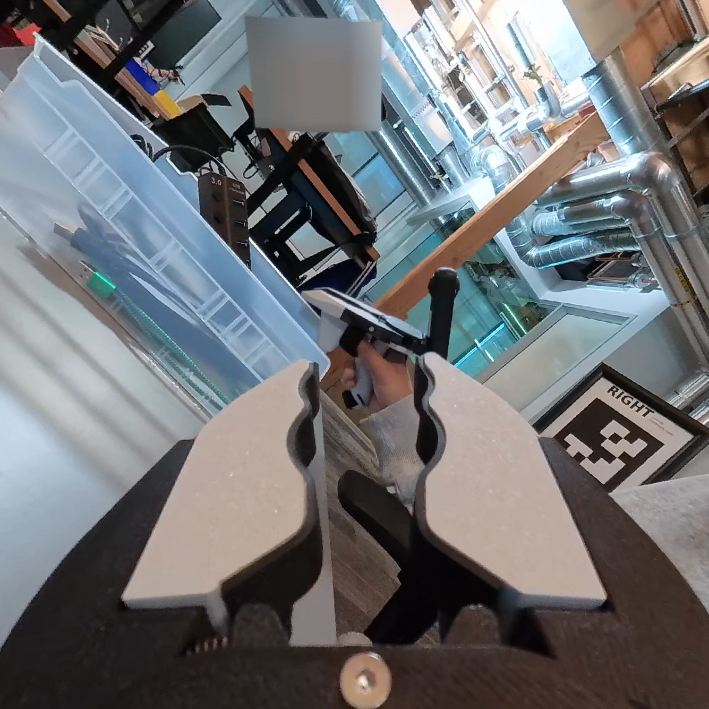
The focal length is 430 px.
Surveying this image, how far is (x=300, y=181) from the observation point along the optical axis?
1.714 m

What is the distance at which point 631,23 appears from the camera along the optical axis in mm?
2287

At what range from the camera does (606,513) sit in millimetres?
72

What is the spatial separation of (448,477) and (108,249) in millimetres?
334

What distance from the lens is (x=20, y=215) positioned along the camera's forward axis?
1.063ft

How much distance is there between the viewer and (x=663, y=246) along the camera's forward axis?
255.6 centimetres

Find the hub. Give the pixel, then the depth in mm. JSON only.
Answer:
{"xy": [228, 216], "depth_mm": 483}

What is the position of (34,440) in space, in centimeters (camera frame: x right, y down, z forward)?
(-13.8, 3.9, 18.9)

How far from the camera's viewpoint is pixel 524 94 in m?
3.789

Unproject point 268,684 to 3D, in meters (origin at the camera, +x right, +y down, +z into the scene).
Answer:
(-0.010, 0.039, 0.047)

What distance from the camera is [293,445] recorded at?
92mm

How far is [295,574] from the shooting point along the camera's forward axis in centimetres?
6.9

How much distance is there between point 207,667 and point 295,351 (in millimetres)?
284

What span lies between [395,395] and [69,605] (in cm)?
43.7

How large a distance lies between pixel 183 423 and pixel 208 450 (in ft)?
0.757

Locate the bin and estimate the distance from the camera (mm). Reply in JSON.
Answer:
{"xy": [95, 168], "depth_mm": 313}
